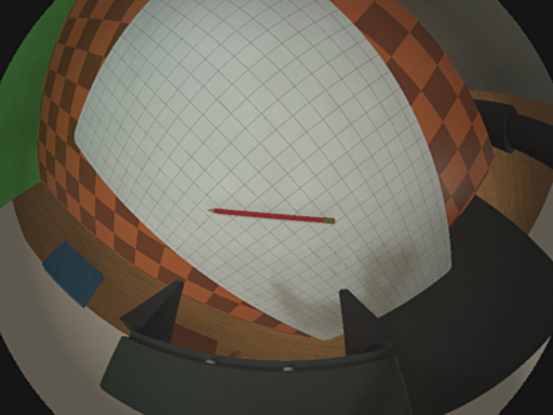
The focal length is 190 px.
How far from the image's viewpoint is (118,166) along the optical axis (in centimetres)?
18.5

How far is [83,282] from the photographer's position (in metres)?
1.091

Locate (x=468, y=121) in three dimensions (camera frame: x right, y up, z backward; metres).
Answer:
(0.265, 0.119, -0.143)

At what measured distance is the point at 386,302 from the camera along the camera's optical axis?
1.017 feet

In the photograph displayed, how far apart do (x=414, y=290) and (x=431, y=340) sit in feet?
0.633

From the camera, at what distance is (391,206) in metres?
0.207

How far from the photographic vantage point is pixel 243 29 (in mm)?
121

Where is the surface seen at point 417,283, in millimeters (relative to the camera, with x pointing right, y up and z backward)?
(288, -156, -288)

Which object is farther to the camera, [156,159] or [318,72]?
[156,159]

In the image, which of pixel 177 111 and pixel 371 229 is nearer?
pixel 177 111

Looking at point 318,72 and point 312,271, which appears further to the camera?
point 312,271

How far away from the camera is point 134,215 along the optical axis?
0.220 m

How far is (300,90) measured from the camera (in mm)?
152

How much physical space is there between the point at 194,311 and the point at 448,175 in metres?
1.897

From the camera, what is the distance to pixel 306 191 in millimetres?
201

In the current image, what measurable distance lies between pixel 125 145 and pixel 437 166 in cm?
39.8

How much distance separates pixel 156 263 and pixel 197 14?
0.352 m
